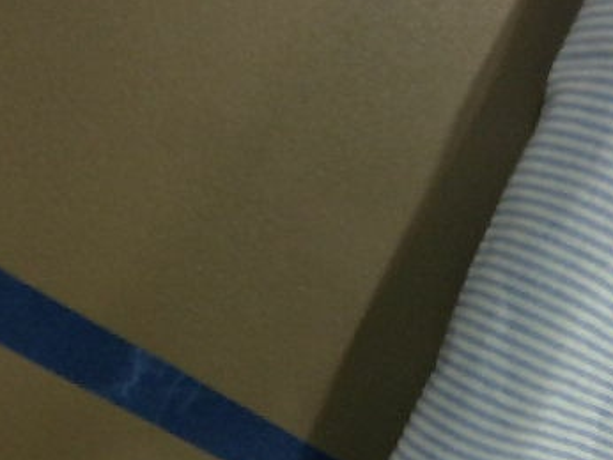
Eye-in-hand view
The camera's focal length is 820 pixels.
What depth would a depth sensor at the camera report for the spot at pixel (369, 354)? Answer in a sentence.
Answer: The range from the camera to the spot at pixel (369, 354) is 15.2cm.
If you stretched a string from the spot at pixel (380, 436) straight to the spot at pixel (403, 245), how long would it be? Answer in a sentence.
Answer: The straight-line distance between the spot at pixel (380, 436) and the spot at pixel (403, 245) is 3.7cm.
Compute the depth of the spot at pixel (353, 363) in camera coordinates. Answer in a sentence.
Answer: Along the camera's viewing axis, the spot at pixel (353, 363) is 15.1cm out.
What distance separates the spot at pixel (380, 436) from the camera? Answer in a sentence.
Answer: The estimated depth of the spot at pixel (380, 436) from the camera is 15.5cm.
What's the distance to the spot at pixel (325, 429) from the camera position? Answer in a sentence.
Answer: The distance from the camera to the spot at pixel (325, 429) is 15.0cm.
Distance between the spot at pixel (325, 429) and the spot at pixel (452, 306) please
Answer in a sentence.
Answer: The distance from the spot at pixel (325, 429) to the spot at pixel (452, 306) is 3.4cm.
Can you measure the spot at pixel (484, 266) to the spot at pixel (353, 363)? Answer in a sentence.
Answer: The actual distance between the spot at pixel (484, 266) and the spot at pixel (353, 363) is close to 3.0cm.
